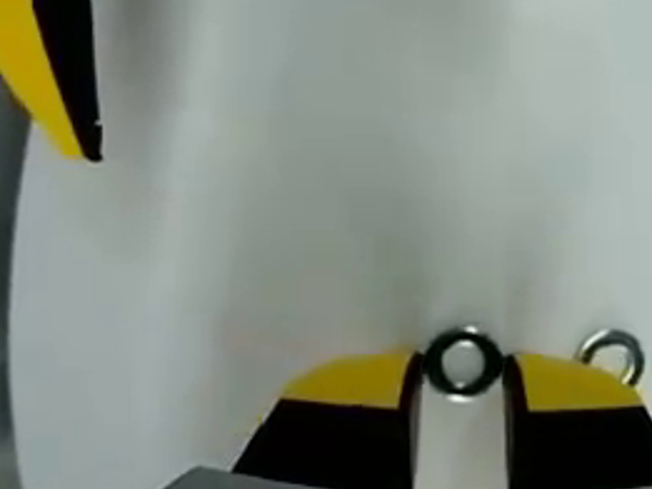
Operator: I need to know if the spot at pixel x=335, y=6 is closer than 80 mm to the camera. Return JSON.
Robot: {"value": false}
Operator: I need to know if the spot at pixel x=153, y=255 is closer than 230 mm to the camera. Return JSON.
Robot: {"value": true}
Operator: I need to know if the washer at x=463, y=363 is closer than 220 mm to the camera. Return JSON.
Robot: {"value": true}
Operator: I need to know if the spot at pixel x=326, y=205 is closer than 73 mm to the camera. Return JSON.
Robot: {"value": false}
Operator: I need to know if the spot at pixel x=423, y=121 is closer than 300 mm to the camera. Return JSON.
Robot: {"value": true}
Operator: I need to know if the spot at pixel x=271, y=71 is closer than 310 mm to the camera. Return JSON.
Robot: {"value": true}
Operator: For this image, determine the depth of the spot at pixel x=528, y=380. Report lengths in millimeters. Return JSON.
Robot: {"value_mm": 96}
